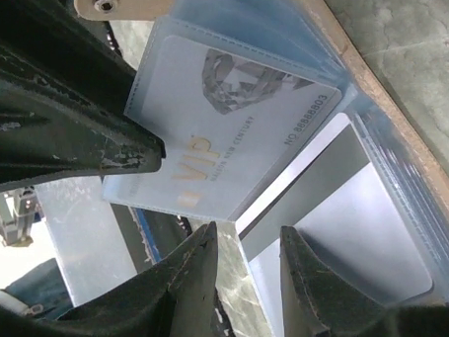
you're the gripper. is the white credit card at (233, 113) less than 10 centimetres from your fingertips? yes
